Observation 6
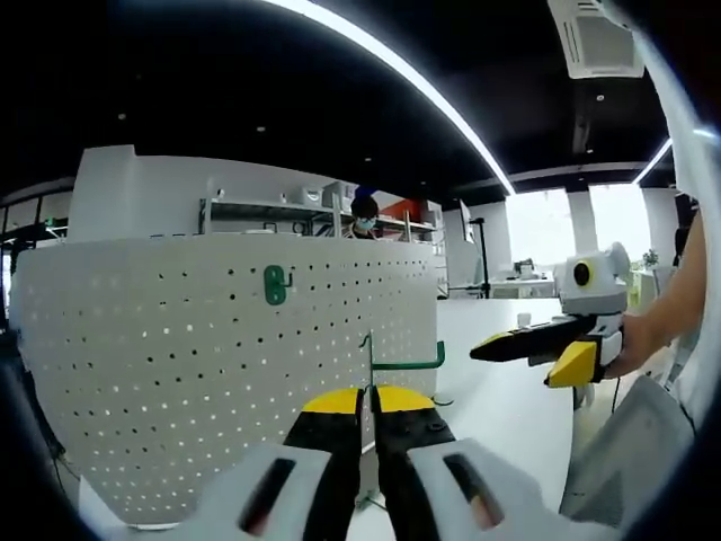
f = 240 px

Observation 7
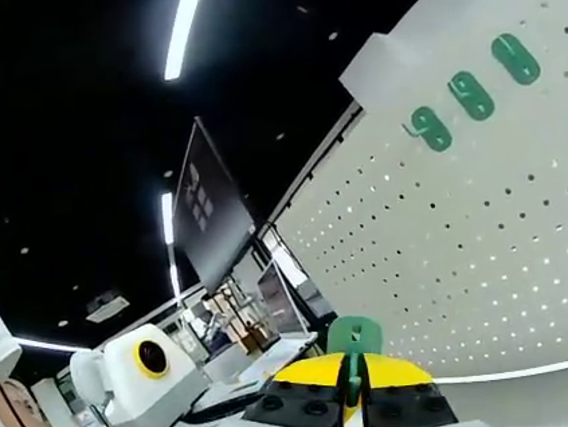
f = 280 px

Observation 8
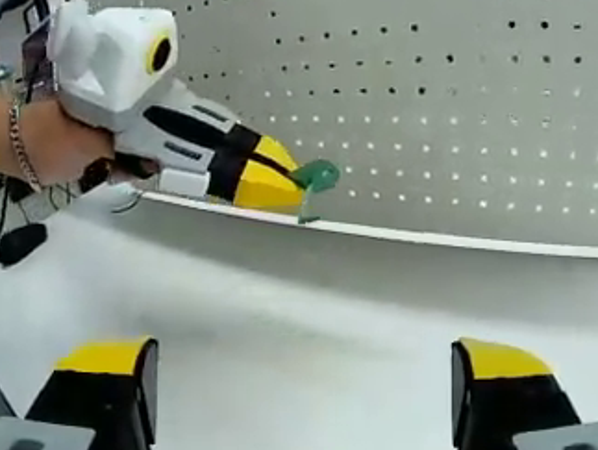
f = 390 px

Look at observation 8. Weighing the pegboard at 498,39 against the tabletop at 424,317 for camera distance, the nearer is the pegboard.
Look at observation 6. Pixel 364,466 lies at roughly 31 centimeters from the camera.
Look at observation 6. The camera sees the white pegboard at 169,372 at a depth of 16 centimeters.
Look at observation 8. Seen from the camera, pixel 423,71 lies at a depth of 28 centimeters.
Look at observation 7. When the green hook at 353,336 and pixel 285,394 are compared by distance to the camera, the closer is pixel 285,394.
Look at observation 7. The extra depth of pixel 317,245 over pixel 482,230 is 22 centimeters.
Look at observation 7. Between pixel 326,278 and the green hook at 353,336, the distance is 35 centimeters.
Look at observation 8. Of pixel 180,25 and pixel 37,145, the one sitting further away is pixel 180,25.
